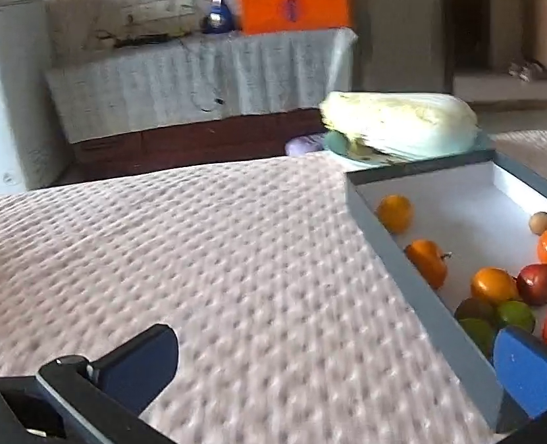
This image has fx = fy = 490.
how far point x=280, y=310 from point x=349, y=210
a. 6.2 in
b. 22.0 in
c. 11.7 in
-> a
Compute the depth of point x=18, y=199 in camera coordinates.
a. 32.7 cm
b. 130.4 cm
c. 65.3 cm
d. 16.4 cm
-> c
